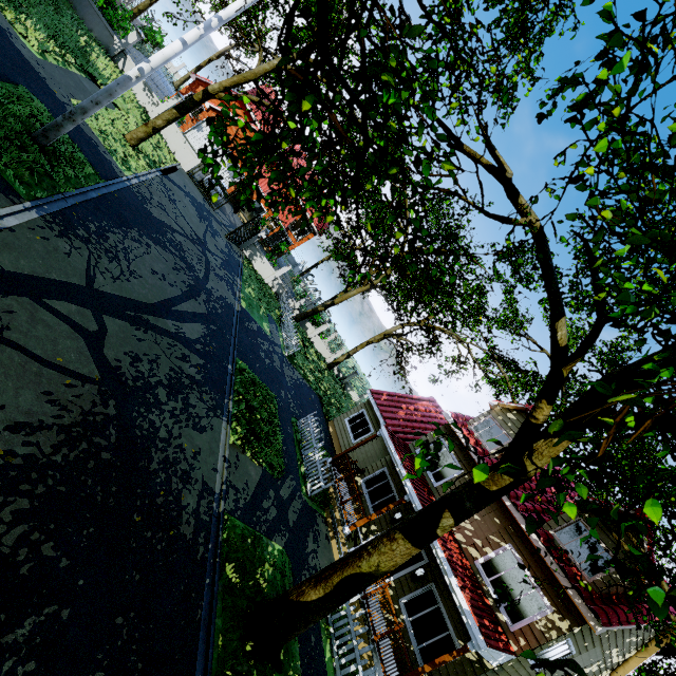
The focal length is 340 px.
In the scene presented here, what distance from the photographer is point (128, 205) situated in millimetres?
12023

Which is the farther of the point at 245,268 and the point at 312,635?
the point at 245,268

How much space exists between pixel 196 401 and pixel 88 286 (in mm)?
3829

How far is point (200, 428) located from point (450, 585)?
28.1 ft

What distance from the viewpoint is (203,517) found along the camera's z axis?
7.28 m

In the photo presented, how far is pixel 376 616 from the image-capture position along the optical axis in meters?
11.3

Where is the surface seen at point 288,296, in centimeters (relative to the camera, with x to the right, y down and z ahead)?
(-402, -341, 2764)

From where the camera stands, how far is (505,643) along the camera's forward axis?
31.4ft

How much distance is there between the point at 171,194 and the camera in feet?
57.0

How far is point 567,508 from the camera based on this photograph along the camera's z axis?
3.04 m

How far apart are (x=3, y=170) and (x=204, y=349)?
6.39m

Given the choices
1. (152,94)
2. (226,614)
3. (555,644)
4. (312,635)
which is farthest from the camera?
(152,94)

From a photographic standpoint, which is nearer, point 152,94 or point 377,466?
point 377,466

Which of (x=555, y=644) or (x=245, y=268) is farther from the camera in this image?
(x=245, y=268)

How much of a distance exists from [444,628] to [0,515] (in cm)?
1239

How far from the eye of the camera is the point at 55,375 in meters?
5.80

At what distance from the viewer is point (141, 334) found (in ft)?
28.4

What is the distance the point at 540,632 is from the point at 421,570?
3632mm

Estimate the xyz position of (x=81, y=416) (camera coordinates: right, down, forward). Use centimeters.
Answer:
(-443, 136, 584)

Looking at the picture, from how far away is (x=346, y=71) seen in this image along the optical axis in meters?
3.43

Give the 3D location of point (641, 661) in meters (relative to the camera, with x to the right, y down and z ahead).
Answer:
(11.31, 12.05, 12.59)

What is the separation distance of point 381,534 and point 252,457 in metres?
4.89

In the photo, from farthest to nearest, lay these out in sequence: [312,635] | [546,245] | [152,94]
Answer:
[152,94], [312,635], [546,245]
